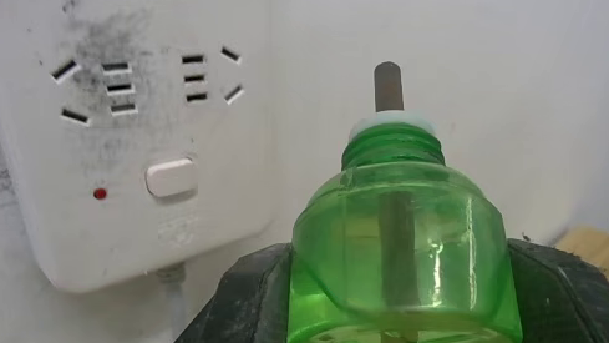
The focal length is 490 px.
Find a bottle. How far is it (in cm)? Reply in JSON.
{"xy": [402, 287], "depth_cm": 8.1}
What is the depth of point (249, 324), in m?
0.07
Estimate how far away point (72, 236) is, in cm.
16.3
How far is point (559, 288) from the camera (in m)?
0.07
